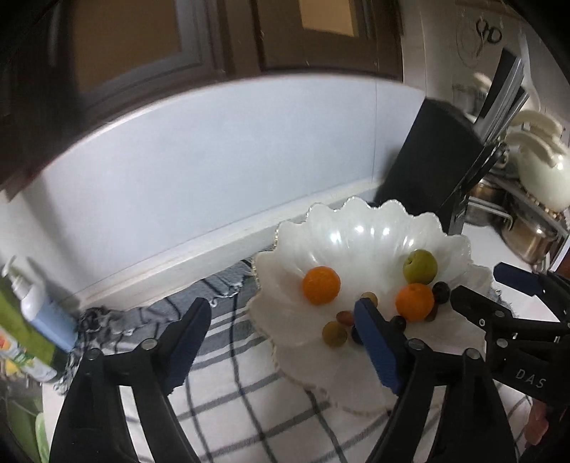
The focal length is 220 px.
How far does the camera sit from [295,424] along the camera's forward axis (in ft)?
0.514

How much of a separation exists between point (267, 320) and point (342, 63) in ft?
1.396

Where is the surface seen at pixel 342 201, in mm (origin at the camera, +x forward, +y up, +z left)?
(366, 71, -104)

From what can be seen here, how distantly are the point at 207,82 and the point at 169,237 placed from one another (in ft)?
0.791

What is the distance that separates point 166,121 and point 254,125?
0.350ft

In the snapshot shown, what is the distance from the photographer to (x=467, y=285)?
19.5 cm

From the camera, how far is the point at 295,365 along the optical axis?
0.160 metres

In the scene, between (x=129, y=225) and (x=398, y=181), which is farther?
(x=398, y=181)

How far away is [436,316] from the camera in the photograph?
0.207 meters

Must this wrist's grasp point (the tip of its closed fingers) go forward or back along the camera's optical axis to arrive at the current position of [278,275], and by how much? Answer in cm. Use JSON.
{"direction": "forward", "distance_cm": 11.5}

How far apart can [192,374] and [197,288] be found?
124 millimetres

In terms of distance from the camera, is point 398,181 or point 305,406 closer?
point 305,406

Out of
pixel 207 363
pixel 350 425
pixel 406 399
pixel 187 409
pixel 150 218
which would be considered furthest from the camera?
pixel 150 218

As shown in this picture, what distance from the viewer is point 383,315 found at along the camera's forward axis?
0.229 m

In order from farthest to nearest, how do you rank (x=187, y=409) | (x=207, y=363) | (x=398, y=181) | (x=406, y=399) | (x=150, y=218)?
1. (x=398, y=181)
2. (x=150, y=218)
3. (x=207, y=363)
4. (x=187, y=409)
5. (x=406, y=399)

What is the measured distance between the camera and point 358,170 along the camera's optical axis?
1.204 feet

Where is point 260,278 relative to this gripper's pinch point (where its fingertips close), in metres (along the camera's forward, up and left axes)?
(0.094, -0.003, 0.023)

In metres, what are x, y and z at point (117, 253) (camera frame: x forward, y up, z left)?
(0.241, -0.016, 0.229)

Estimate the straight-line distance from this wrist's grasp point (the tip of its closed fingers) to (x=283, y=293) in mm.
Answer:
110

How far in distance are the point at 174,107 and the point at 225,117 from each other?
63mm

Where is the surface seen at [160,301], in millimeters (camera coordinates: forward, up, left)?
(273, -85, 176)

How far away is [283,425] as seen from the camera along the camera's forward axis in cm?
15.6

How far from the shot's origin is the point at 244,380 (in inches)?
7.76

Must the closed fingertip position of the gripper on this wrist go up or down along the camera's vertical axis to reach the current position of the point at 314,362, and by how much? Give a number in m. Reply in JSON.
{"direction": "down", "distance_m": 0.079}

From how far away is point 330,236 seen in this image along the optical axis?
0.982 ft

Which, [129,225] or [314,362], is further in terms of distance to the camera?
[129,225]

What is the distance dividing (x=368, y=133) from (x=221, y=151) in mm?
254
